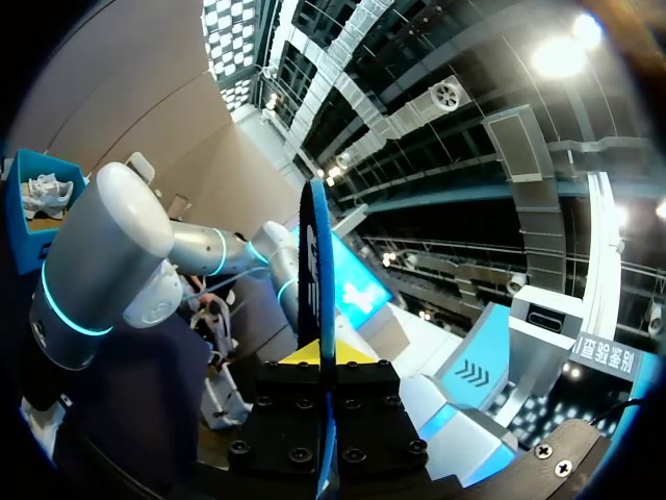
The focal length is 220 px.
If I'm looking through this camera, how far away is the spot at (x=343, y=256)?

1.90 m

From the camera, how far is the spot at (x=479, y=380)?

1.37 m

Length of the straight line joining the spot at (x=457, y=396) and the spot at (x=404, y=78)?

5.38 m

